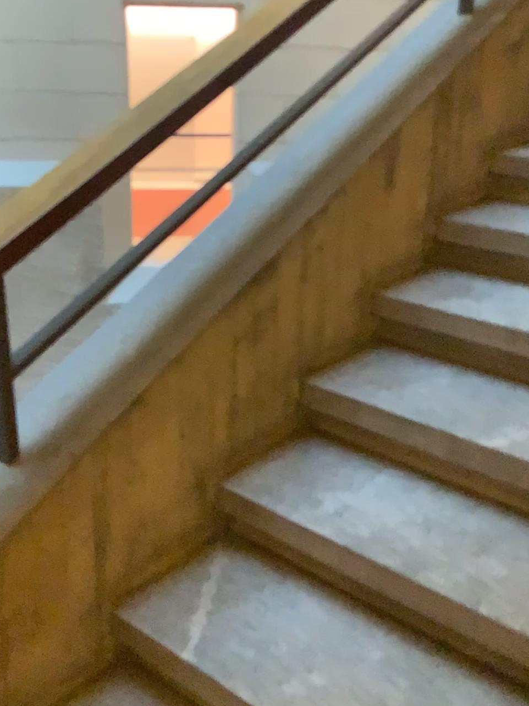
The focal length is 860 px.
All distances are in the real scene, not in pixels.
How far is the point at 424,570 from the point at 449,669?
181mm

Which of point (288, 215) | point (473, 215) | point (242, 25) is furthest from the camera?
point (473, 215)

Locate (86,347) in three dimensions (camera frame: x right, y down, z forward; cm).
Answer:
(-39, -1, 187)

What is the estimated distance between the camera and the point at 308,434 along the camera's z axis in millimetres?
2214

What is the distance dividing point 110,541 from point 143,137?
82cm

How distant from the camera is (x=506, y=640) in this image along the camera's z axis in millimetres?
1596

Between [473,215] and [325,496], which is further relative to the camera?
[473,215]

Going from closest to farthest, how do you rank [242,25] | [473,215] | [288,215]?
[242,25], [288,215], [473,215]

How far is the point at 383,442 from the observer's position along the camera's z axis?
2.07 m

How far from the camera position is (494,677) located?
167 cm

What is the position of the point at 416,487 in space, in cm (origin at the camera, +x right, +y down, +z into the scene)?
(35, 31, 201)

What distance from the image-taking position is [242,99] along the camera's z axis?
6.55 ft

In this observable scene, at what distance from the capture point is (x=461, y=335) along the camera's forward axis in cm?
222

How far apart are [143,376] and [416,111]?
110 cm

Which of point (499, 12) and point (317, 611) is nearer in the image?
point (317, 611)

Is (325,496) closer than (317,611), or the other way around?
(317,611)

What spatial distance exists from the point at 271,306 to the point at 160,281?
27 centimetres

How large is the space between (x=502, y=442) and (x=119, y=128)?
1043mm

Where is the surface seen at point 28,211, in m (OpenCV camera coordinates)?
(-0.43, -0.26, 1.54)

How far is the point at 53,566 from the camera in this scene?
169cm

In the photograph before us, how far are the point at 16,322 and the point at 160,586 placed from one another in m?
0.65

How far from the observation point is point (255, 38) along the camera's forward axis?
1.89 meters

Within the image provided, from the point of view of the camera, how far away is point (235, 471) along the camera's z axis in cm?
205
